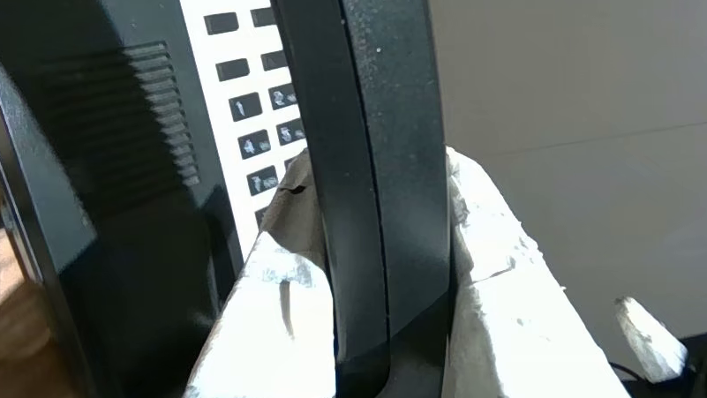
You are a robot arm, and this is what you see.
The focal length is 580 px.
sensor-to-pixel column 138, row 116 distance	20.7 centimeters
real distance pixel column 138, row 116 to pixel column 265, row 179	6.5 centimeters
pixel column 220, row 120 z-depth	23.4 centimeters
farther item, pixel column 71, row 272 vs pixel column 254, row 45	pixel column 254, row 45
